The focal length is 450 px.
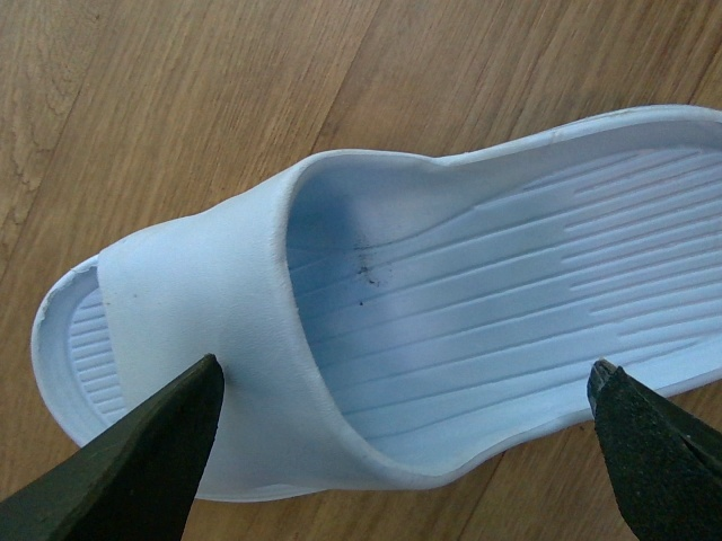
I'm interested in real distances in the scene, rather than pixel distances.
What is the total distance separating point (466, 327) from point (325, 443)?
0.06 meters

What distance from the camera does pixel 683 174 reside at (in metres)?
0.13

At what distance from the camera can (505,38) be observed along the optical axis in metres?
0.15

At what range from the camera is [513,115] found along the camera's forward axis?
0.15 meters

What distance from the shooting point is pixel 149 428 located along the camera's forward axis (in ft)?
0.24

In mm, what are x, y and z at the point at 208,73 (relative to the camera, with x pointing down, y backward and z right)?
(-77, -171, -58)

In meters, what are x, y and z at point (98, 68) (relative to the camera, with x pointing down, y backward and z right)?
(-0.084, -0.181, -0.106)

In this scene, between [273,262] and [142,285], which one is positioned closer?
[273,262]

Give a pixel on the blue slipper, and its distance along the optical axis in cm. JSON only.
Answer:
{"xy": [451, 303], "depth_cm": 13.9}

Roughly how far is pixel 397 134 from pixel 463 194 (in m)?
0.04

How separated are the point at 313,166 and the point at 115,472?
0.234 ft

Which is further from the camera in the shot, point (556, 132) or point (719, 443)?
point (556, 132)

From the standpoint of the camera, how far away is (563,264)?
133mm

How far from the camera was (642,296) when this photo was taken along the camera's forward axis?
12.8 cm

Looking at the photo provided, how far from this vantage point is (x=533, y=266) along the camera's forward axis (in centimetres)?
13.5

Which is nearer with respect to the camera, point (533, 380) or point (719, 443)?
point (719, 443)

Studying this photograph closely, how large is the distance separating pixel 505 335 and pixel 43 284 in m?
0.18

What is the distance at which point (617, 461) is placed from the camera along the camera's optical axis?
0.286 ft
